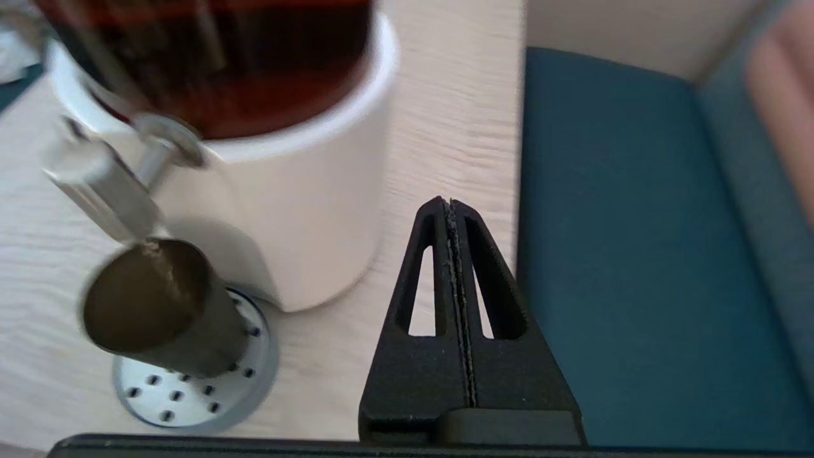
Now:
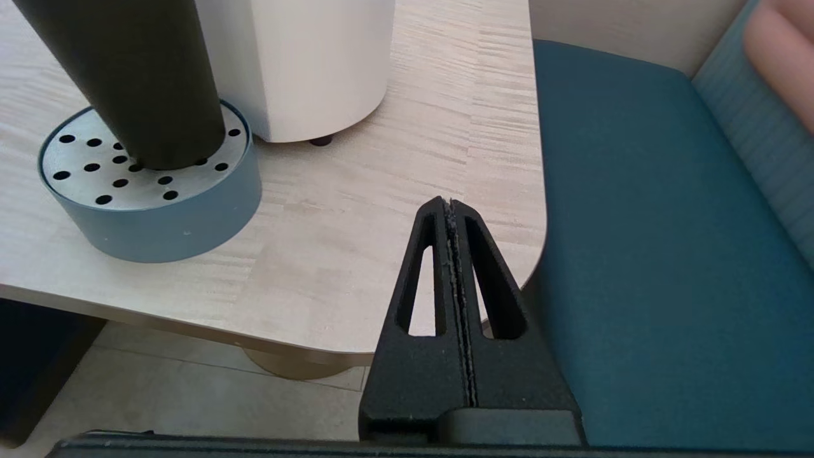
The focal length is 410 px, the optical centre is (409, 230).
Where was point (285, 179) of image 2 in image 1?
[297, 339]
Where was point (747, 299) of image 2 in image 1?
[706, 347]
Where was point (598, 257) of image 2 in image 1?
[576, 306]
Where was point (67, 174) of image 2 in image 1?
[134, 386]
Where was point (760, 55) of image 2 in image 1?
[758, 86]
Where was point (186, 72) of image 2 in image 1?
[220, 339]
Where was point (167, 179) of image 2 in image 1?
[210, 388]
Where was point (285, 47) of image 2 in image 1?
[293, 271]
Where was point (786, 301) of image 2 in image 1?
[741, 348]
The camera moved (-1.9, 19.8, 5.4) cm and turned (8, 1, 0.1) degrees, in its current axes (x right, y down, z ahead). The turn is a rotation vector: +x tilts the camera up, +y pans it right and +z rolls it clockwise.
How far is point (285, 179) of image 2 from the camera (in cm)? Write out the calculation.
Match in image 1: (297, 339)
Lens distortion: small
With the camera's turn undone = (297, 339) rotated by (-8, -1, -0.1) degrees = (284, 404)
Disparity in y = 404 - 179 = 225 px
Pixels from centre = 404 - 230 = 174 px
Depth = (focal length * move down - pixels from centre * move ahead) / disparity = (410 * 19.8 - 174 * 5.4) / 225 = (8118 - 939.6) / 225 = 7178.4 / 225 = 31.9 cm
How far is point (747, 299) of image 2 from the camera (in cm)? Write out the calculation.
Match in image 1: (706, 347)
Lens distortion: small
With the camera's turn undone = (706, 347) rotated by (-8, -1, -0.1) degrees = (710, 409)
Disparity in y = 409 - 299 = 110 px
Pixels from centre = 409 - 230 = 179 px
Depth = (focal length * move down - pixels from centre * move ahead) / disparity = (410 * 19.8 - 179 * 5.4) / 110 = (8118 - 966.6) / 110 = 7151.4 / 110 = 65.0 cm
